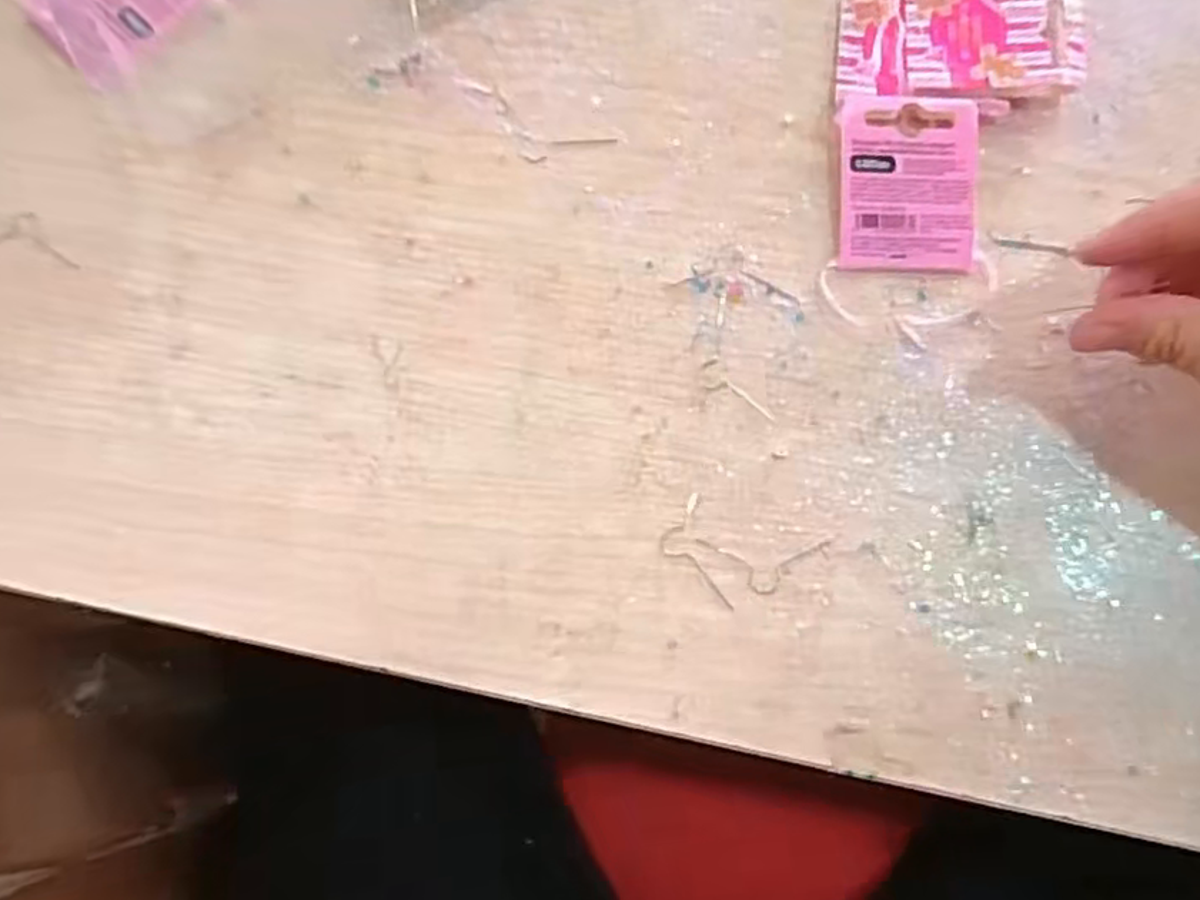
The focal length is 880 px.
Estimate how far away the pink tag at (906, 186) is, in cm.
29.3
